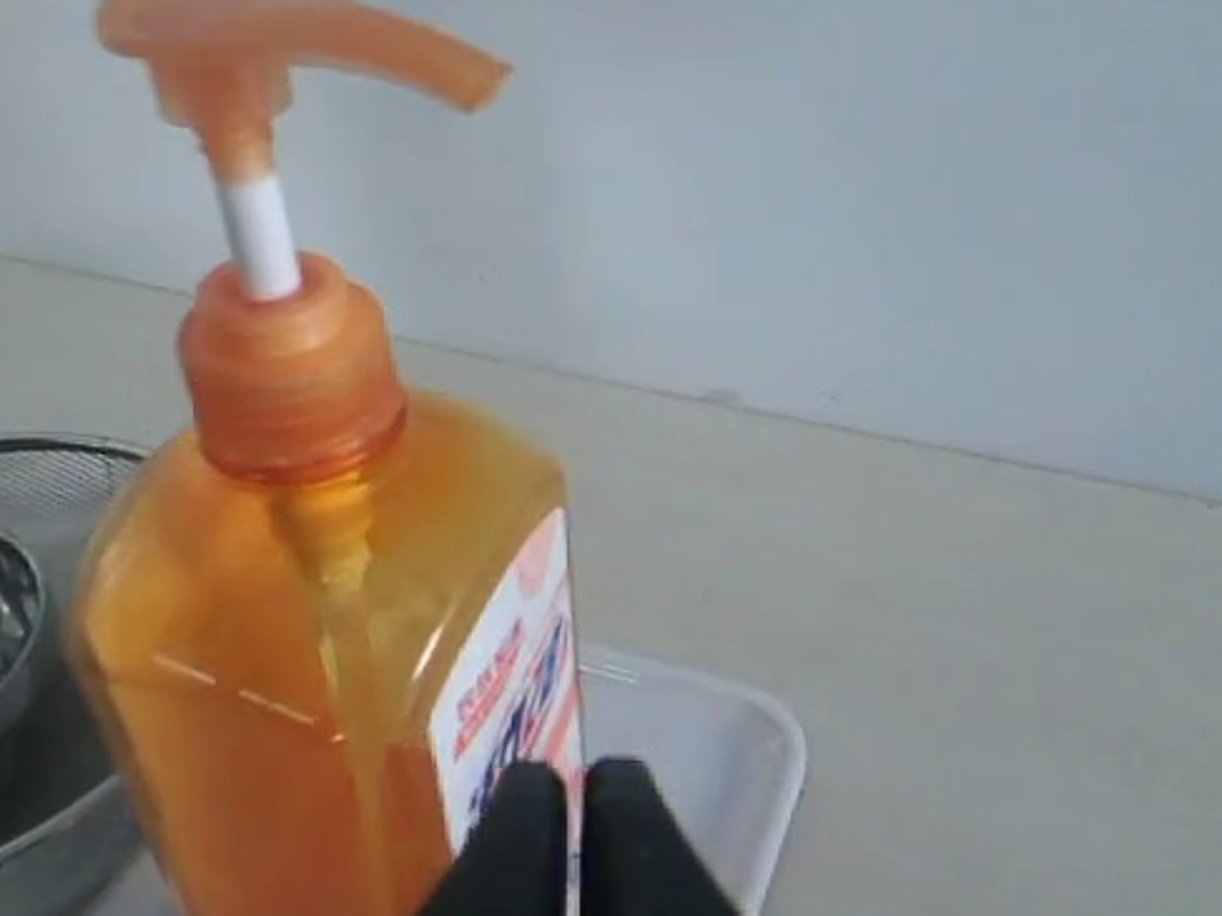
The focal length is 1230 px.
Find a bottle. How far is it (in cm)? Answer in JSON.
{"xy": [324, 618], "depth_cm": 22.4}
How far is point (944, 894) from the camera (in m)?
0.40
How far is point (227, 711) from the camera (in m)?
0.23
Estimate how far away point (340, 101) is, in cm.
59.1
